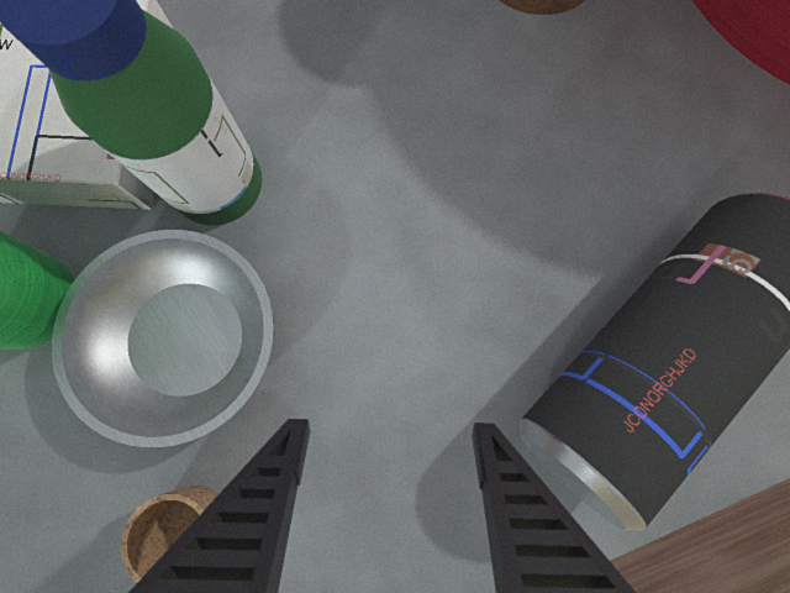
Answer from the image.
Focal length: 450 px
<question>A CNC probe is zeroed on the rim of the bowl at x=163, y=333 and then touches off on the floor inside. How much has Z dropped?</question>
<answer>19 mm</answer>
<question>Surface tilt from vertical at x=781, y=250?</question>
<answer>76 degrees</answer>
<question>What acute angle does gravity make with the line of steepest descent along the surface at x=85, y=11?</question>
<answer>90 degrees</answer>
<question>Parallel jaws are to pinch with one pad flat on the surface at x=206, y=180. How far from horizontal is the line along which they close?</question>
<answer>0 degrees</answer>
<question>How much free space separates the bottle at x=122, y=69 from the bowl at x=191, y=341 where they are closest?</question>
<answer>10 mm</answer>
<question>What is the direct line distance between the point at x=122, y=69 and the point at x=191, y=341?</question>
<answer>110 mm</answer>
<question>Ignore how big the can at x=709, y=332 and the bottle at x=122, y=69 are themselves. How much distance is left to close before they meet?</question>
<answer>149 mm</answer>
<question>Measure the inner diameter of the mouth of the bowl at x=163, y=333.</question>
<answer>78 mm</answer>
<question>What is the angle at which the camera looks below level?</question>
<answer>79 degrees</answer>
